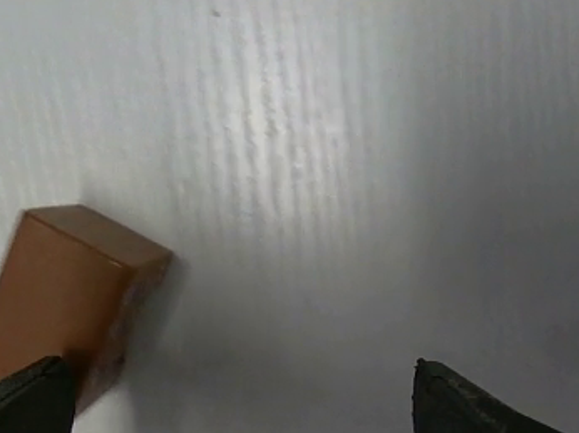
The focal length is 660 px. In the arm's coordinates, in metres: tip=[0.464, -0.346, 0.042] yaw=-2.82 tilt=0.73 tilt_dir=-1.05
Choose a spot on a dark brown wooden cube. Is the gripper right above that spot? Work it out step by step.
Dark brown wooden cube: pixel (67, 305)
Where the gripper would land: (260, 350)
Gap right in the image ~ -0.038 m
Gap up in the image ~ 0.016 m
Image right, in the arm's axes = (cos(yaw), sin(yaw)) = (cos(-2.82), sin(-2.82)) = (-0.949, -0.316)
Image up, in the arm's axes = (-sin(yaw), cos(yaw)) = (0.316, -0.949)
Move = gap right * image right + gap up * image up = -0.038 * (-0.949, -0.316) + 0.016 * (0.316, -0.949) = (0.041, -0.003) m
Goal = tip + move = (0.464, -0.346) + (0.041, -0.003) = (0.505, -0.349) m
Distance to move = sqrt(0.041**2 + (-0.003)**2) = 0.041 m
Lined up (within 0.02 m)? 0.041 >= 0.02, so no
